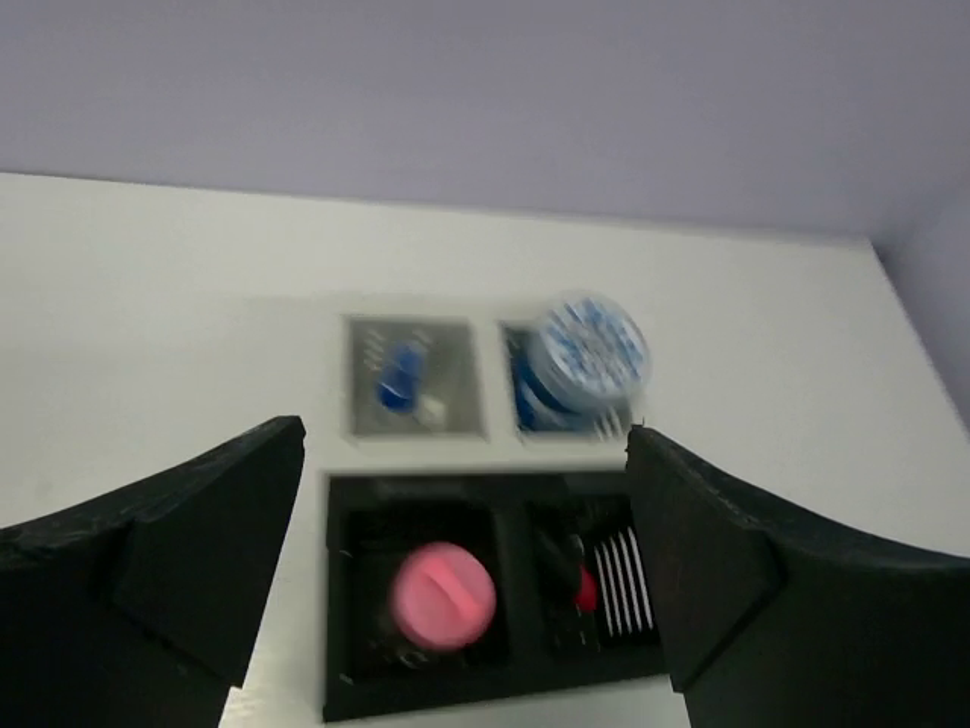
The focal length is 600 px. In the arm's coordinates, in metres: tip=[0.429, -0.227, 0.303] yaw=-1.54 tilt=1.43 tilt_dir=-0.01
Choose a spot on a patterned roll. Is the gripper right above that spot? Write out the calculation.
Patterned roll: pixel (593, 348)
Where the gripper would land: (355, 611)
Error right in the image ≈ 0.099 m
Error up in the image ≈ 0.115 m
Image right, in the arm's axes = (cos(yaw), sin(yaw)) = (cos(-1.54), sin(-1.54)) = (0.031, -1.000)
Image up, in the arm's axes = (-sin(yaw), cos(yaw)) = (1.000, 0.031)
Move = error right × image right + error up × image up = 0.099 × (0.031, -1.000) + 0.115 × (1.000, 0.031) = (0.118, -0.095) m
New position = tip + move = (0.429, -0.227) + (0.118, -0.095) = (0.547, -0.322) m
Distance to move = √(0.118² + (-0.095)²) = 0.151 m
Lined up (within 0.02 m)? 0.151 ≥ 0.02, so no
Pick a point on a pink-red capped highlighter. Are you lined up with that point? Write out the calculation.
Pink-red capped highlighter: pixel (582, 589)
Where the gripper would land: (355, 611)
Error right in the image ≈ 0.129 m
Error up in the image ≈ 0.009 m
Image right, in the arm's axes = (cos(yaw), sin(yaw)) = (cos(-1.54), sin(-1.54)) = (0.031, -1.000)
Image up, in the arm's axes = (-sin(yaw), cos(yaw)) = (1.000, 0.031)
Move = error right × image right + error up × image up = 0.129 × (0.031, -1.000) + 0.009 × (1.000, 0.031) = (0.013, -0.129) m
New position = tip + move = (0.429, -0.227) + (0.013, -0.129) = (0.442, -0.356) m
Distance to move = √(0.013² + (-0.129)²) = 0.130 m
Lined up (within 0.02 m)? 0.130 ≥ 0.02, so no
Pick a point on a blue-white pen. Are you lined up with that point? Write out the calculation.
Blue-white pen: pixel (402, 373)
Where the gripper would land: (355, 611)
Error right in the image ≈ -0.001 m
Error up in the image ≈ 0.097 m
Image right, in the arm's axes = (cos(yaw), sin(yaw)) = (cos(-1.54), sin(-1.54)) = (0.031, -1.000)
Image up, in the arm's axes = (-sin(yaw), cos(yaw)) = (1.000, 0.031)
Move = error right × image right + error up × image up = -0.001 × (0.031, -1.000) + 0.097 × (1.000, 0.031) = (0.097, 0.004) m
New position = tip + move = (0.429, -0.227) + (0.097, 0.004) = (0.526, -0.223) m
Distance to move = √(0.097² + 0.004²) = 0.097 m
Lined up (within 0.02 m)? 0.097 ≥ 0.02, so no
